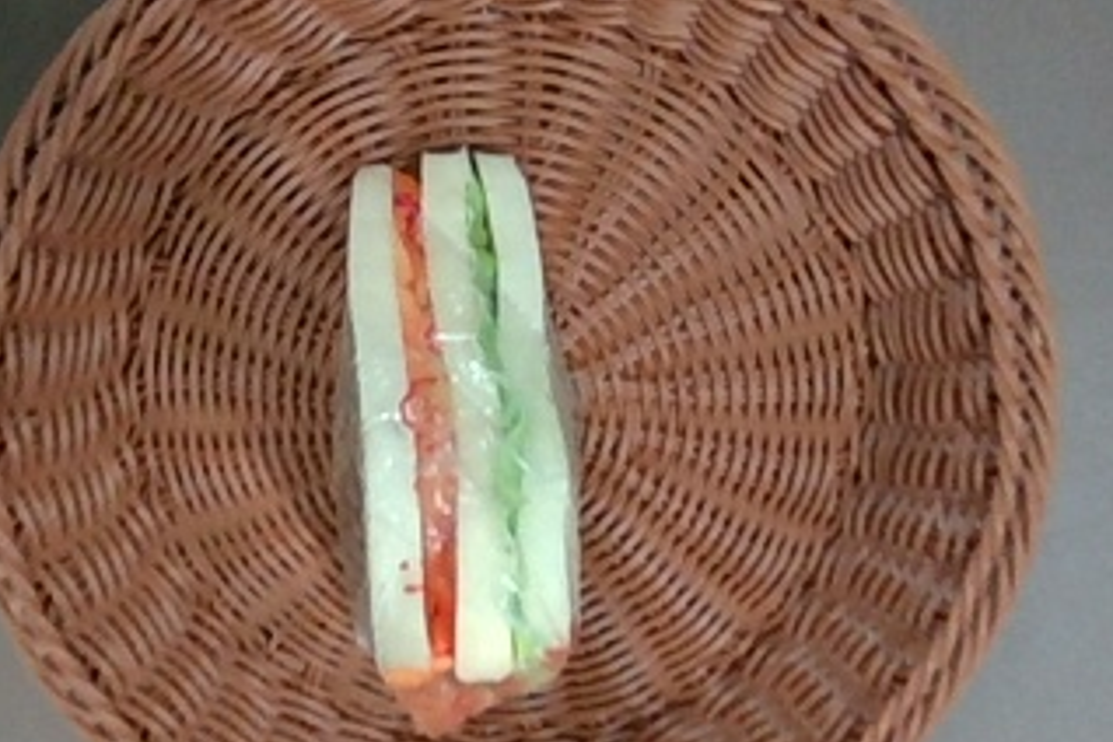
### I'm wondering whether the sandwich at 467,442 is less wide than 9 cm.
yes

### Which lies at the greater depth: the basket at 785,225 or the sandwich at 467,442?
the basket

